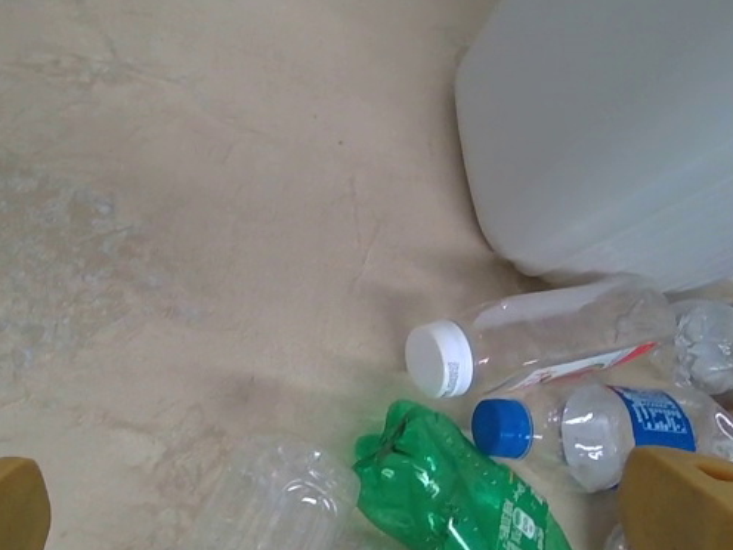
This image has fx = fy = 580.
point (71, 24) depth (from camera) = 346 millimetres
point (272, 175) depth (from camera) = 360 millimetres
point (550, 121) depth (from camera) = 323 millimetres
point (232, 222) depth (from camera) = 336 millimetres
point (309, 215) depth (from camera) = 359 millimetres
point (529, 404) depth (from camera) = 324 millimetres
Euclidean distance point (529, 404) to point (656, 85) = 171 millimetres
